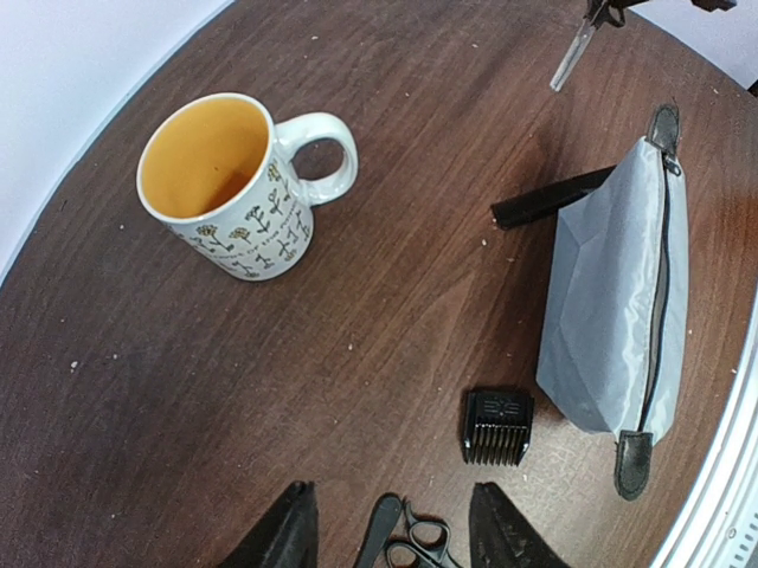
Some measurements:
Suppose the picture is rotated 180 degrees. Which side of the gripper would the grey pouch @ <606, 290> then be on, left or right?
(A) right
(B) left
(B) left

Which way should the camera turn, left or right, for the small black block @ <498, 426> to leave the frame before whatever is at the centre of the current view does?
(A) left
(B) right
(A) left

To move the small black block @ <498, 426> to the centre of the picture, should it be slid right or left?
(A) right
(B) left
(B) left

